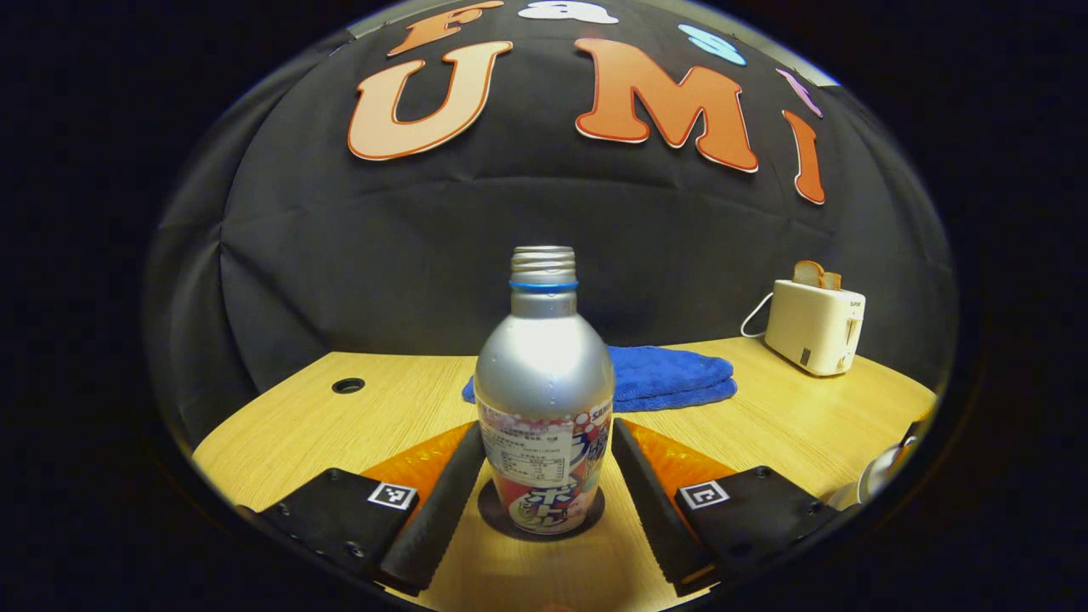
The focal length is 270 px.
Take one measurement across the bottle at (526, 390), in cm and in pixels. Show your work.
True size ≈ 5.5 cm
Opposite edges: (474, 390), (614, 390)
Size in pixels = 614 - 474 = 140 px
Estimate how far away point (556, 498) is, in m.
0.100
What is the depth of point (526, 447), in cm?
9.3
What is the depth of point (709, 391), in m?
0.264
